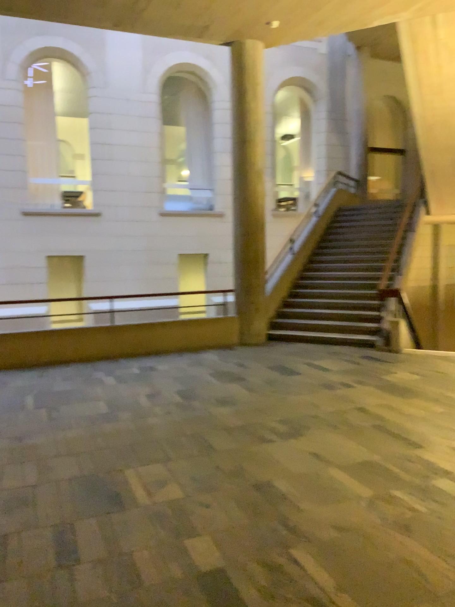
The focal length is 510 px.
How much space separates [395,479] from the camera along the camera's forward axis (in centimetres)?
342

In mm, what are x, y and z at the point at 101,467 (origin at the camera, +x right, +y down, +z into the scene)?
(-898, 1227, 3658)

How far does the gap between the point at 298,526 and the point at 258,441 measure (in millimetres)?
1302

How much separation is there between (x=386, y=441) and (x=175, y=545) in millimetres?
2095

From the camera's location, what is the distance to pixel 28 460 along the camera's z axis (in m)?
3.80

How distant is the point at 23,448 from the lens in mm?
4031

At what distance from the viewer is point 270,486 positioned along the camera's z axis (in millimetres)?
3332

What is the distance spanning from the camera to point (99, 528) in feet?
9.32

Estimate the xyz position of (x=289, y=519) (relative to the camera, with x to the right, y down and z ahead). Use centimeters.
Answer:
(36, 127, 291)

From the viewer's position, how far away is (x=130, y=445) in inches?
160

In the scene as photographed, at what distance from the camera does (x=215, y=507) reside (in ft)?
10.0

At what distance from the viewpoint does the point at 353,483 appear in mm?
3348

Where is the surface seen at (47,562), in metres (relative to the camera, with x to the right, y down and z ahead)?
(-0.90, 1.33, 2.55)

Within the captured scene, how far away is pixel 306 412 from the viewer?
475 centimetres
